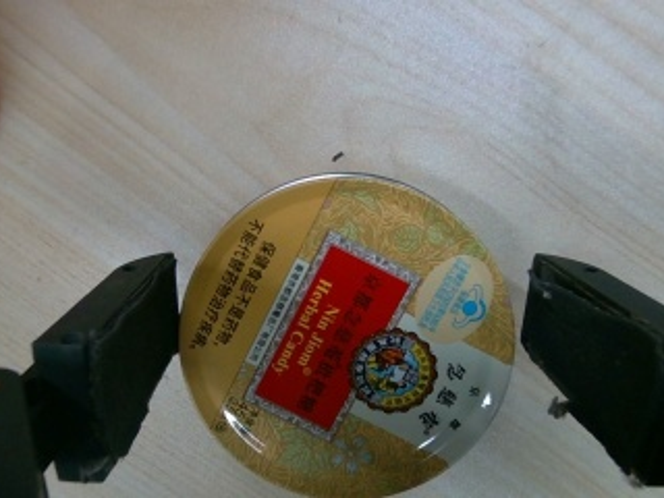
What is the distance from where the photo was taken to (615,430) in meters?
0.070

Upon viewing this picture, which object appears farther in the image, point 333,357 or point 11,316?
point 11,316

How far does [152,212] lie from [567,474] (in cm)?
12.7

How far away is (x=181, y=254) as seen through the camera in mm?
114

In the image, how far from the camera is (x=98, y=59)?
10.8 centimetres

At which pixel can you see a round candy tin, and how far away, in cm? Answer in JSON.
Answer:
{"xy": [347, 333], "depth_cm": 9.2}

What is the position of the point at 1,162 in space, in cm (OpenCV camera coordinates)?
(-8.5, -2.2, 11.1)

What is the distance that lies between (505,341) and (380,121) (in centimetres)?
5.8

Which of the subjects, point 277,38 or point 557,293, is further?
point 277,38

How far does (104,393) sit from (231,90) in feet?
0.250

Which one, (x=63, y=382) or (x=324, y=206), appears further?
(x=324, y=206)

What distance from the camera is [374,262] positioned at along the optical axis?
0.297 ft

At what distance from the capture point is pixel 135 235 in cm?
11.3

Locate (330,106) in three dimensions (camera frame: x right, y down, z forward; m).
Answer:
(0.000, -0.035, 0.110)

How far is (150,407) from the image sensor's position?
0.119 metres

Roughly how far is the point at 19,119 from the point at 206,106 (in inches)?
1.89

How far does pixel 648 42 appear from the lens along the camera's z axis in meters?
0.109

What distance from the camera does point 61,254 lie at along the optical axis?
11.4cm
